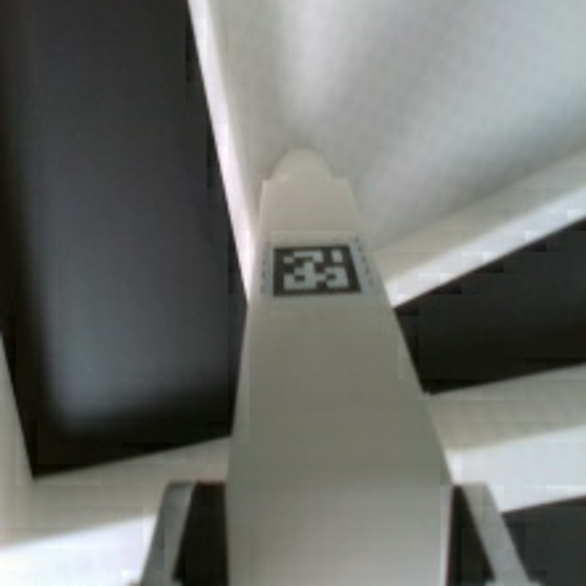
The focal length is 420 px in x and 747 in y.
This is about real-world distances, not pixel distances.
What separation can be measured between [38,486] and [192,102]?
0.427 feet

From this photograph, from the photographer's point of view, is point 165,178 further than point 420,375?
No

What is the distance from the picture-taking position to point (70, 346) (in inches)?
7.96

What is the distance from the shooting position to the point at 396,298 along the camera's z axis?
0.644ft

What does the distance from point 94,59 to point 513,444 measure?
20.2cm

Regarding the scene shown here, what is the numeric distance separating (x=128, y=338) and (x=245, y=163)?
7.5 centimetres

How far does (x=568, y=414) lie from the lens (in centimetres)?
18.7

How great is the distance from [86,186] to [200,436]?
8.5 centimetres

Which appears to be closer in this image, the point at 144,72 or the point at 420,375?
the point at 144,72

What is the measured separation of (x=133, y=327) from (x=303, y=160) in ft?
0.303

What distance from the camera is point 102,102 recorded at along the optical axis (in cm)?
18.1

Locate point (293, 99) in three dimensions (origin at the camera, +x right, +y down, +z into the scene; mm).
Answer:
(0, -47, 180)

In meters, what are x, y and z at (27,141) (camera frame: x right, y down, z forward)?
(-0.116, -0.037, 0.184)

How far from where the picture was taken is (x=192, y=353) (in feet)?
0.669

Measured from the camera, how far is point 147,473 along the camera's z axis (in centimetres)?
20.1

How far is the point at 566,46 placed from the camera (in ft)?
0.582

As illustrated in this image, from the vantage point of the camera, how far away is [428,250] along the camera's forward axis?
19.4 cm

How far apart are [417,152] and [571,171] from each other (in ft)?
0.230

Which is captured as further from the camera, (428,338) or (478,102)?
(428,338)

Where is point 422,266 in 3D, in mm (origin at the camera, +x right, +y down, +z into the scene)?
(61, -7, 195)

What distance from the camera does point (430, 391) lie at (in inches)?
8.23
